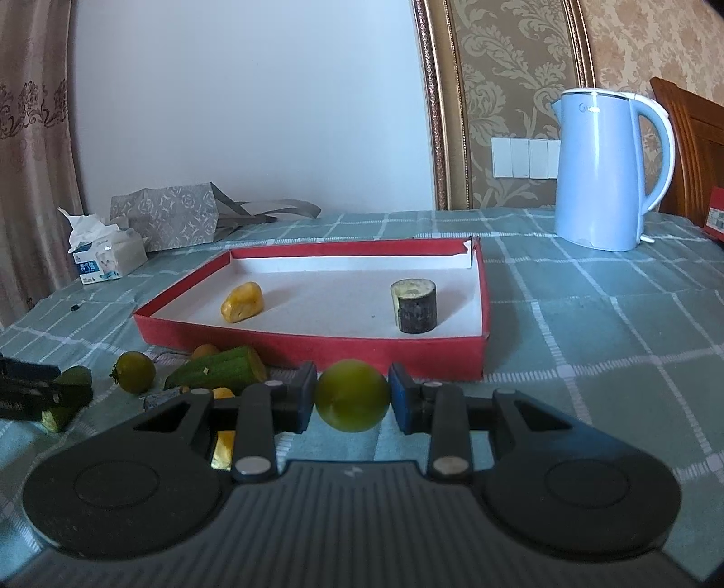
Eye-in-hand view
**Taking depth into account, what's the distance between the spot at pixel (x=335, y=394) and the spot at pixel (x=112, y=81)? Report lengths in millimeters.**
Approx. 1305 mm.

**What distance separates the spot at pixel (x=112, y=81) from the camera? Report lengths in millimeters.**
Approx. 789 mm.

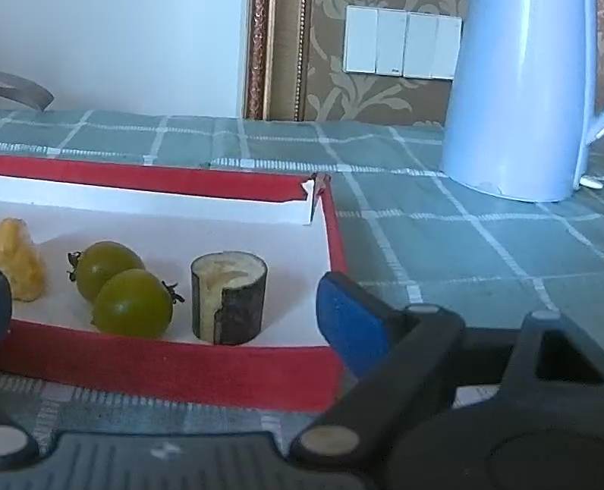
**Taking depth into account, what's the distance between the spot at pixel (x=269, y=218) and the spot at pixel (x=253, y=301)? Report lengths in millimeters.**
Approx. 135 mm.

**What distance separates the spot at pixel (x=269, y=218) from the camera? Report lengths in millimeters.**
Approx. 389 mm.

